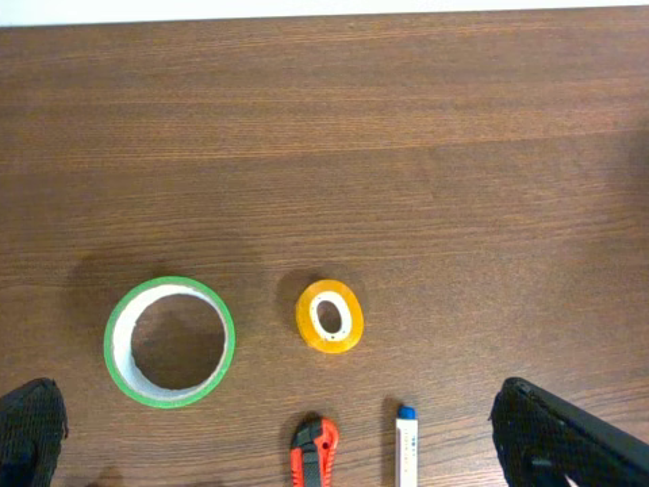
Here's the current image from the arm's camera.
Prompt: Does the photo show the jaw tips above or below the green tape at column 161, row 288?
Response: Below.

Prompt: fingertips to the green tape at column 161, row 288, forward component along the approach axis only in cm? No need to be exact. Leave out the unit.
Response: 20

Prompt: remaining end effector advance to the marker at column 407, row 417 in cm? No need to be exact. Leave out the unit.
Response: 18

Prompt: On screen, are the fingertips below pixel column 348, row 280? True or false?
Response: True.

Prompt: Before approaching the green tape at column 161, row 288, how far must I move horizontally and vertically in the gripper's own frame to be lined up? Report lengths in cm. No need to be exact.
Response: left by 9, then down by 10

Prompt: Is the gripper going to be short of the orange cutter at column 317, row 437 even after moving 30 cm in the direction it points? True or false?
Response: False.

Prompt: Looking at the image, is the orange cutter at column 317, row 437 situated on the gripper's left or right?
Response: right

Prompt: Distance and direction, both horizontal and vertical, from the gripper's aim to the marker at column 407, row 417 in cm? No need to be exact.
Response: right by 10, then down by 20

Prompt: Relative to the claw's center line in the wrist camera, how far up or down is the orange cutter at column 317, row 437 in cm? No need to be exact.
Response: down by 21

